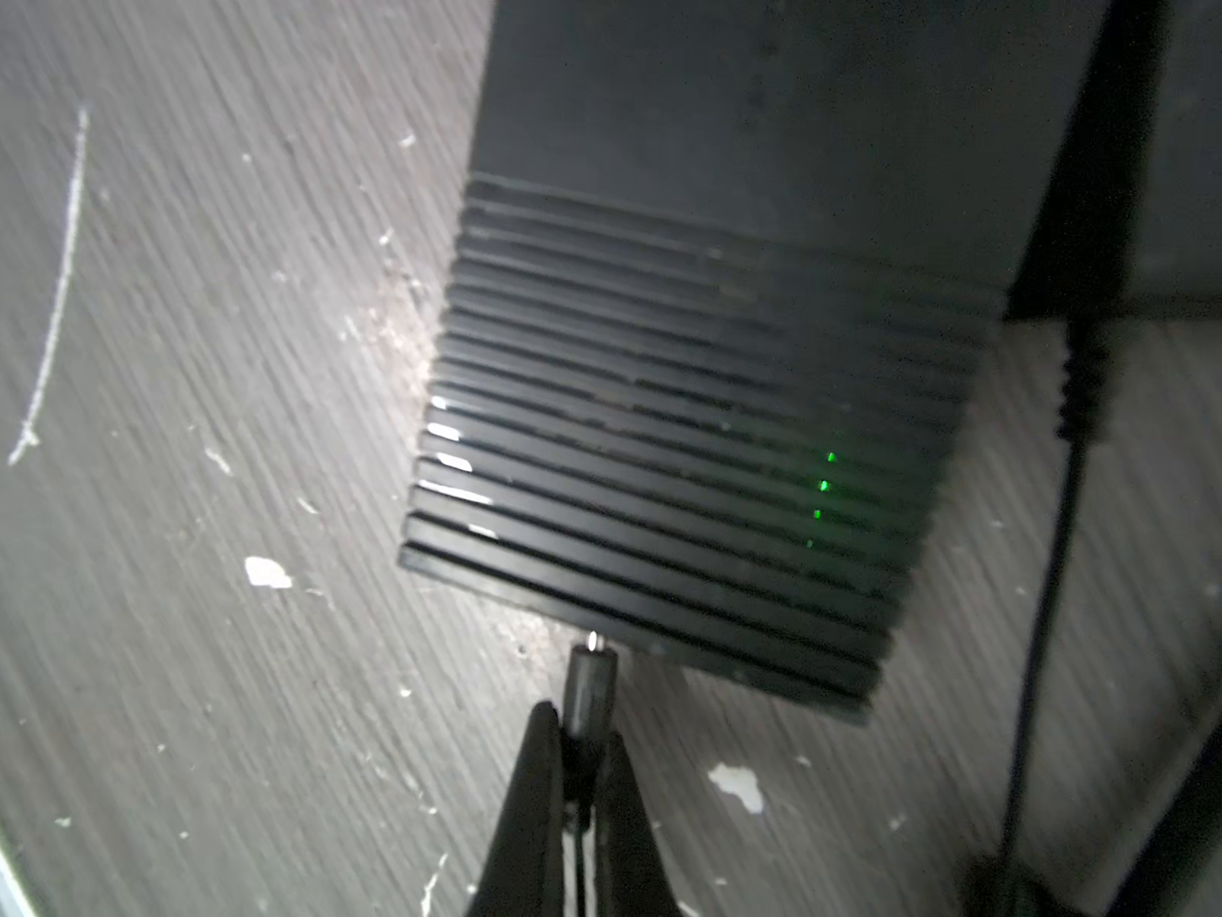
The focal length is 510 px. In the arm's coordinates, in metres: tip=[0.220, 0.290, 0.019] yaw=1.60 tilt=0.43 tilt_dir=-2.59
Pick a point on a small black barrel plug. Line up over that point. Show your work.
Small black barrel plug: at (590, 682)
Spot straight below the gripper: (605, 735)
Error right in the picture: about 0.002 m
Error up in the picture: about 0.019 m
Picture right, in the arm's axes = (cos(yaw), sin(yaw)) = (cos(1.60), sin(1.60)) = (-0.029, 1.000)
Picture up, in the arm's axes = (-sin(yaw), cos(yaw)) = (-1.000, -0.029)
Move = error right * picture right + error up * picture up = 0.002 * (-0.029, 1.000) + 0.019 * (-1.000, -0.029) = (-0.019, 0.001) m
New position = tip + move = (0.220, 0.290) + (-0.019, 0.001) = (0.201, 0.291) m
Length of the move = sqrt((-0.019)^2 + 0.001^2) = 0.019 m
Already lined up (within 0.02 m)? 0.019 < 0.02, so yes
